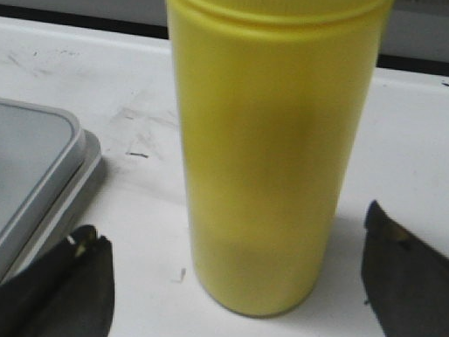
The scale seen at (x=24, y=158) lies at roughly 215 mm from the camera.
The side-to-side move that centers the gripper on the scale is 104 mm to the left.
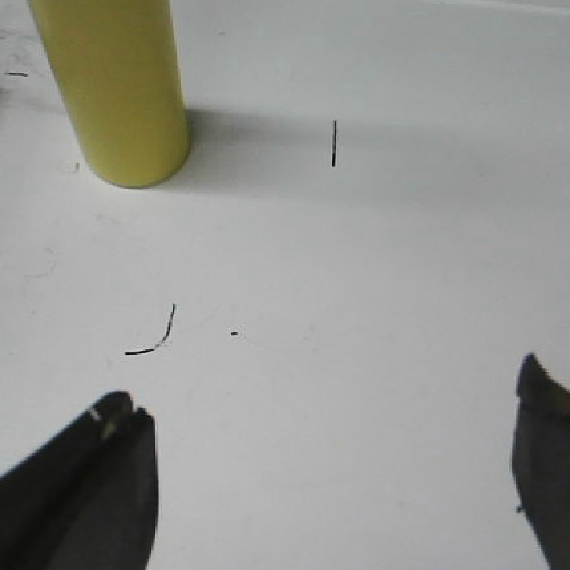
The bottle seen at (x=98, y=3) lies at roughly 273 mm from the camera.
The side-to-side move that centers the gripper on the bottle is 95 mm to the left.
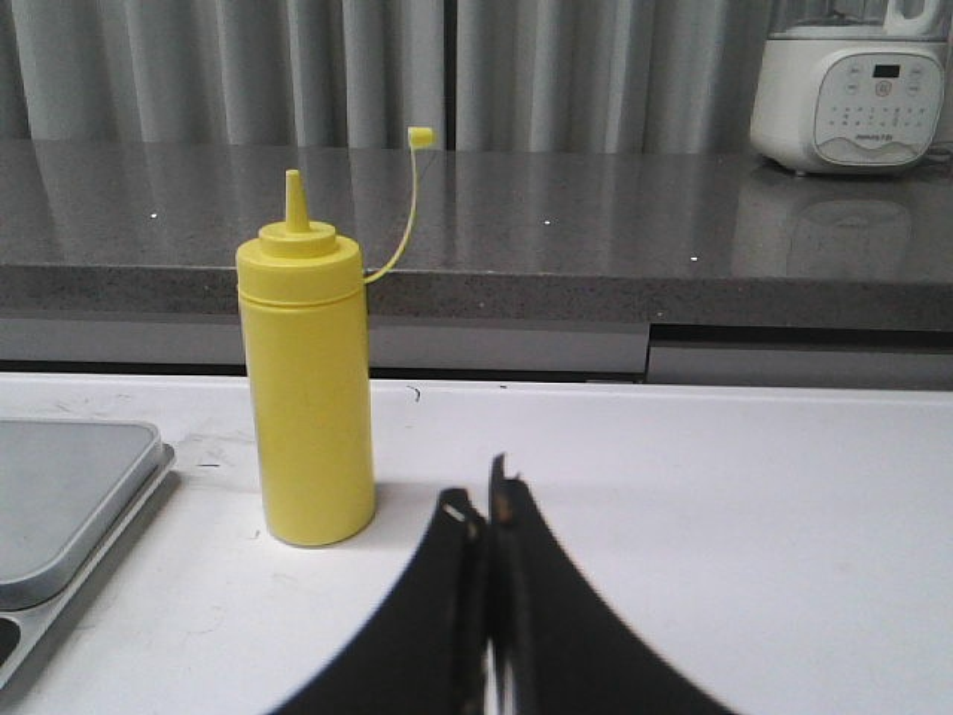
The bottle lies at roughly 353 mm from the camera.
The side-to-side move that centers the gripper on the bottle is 86 mm to the left.
